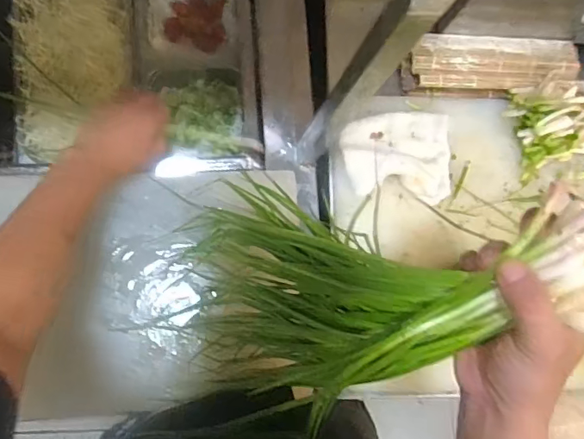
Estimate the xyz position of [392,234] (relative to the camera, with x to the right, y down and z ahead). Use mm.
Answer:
(131, 21, 693)

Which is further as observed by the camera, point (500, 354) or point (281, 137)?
point (281, 137)

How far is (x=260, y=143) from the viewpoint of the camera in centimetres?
72.7

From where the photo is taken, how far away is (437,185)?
688 millimetres

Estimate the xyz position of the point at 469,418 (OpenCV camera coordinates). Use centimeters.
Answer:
(12.8, 14.7, 37.8)

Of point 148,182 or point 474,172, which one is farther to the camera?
point 474,172

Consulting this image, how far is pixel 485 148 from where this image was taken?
2.405 ft

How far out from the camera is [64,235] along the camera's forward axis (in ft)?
1.471

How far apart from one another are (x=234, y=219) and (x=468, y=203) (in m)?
0.317

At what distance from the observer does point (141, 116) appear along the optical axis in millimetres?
599

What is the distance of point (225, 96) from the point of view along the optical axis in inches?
30.59

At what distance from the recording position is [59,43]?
2.357 feet

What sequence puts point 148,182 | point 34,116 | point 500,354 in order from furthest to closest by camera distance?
point 34,116 > point 148,182 > point 500,354

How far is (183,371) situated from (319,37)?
1.655 feet

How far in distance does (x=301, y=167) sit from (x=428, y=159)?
17.0 cm

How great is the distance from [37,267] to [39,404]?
0.409m

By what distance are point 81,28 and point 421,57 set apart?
495 mm

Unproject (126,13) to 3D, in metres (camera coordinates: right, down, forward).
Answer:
(-0.250, -0.306, 0.738)

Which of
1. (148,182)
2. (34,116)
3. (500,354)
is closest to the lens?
(500,354)

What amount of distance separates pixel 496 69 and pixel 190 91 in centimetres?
44.2

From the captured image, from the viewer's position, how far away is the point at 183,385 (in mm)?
601

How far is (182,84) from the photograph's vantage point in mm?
769

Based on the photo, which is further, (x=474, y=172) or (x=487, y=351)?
(x=474, y=172)
